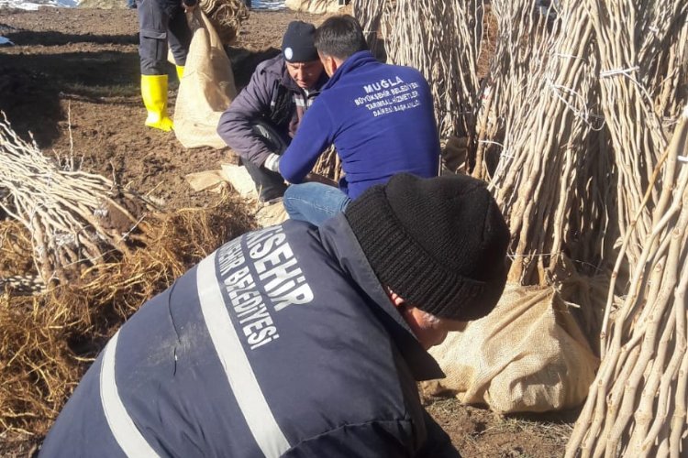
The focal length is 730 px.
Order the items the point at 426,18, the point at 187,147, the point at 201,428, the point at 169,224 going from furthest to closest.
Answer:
the point at 187,147 → the point at 426,18 → the point at 169,224 → the point at 201,428

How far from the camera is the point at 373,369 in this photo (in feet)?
3.48

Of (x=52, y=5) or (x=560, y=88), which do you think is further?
(x=52, y=5)

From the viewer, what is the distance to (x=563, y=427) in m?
2.54

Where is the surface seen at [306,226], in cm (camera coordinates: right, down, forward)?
(-6, 0, 128)

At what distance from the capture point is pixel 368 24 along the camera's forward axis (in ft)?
14.2

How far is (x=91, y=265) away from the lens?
9.62ft

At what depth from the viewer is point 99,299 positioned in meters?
2.79

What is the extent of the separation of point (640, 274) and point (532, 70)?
164 cm

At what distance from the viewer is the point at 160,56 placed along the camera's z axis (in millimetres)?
4980

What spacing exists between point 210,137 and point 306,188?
1.87m

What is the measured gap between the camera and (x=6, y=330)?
8.26 feet

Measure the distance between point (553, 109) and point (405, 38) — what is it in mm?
1519

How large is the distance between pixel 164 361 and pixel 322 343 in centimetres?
27

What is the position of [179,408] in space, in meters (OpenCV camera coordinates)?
(-0.25, 0.27, 1.09)

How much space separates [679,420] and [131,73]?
19.3ft

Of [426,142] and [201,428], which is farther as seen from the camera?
[426,142]

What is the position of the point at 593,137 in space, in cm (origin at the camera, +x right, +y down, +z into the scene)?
(90, -33, 264)

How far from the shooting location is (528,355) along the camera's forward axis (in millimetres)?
2445

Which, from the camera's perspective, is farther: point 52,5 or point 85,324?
point 52,5

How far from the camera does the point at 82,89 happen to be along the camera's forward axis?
229 inches

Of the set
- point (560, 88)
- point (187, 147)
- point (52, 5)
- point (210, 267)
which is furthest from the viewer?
point (52, 5)

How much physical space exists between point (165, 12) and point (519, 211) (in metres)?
3.35
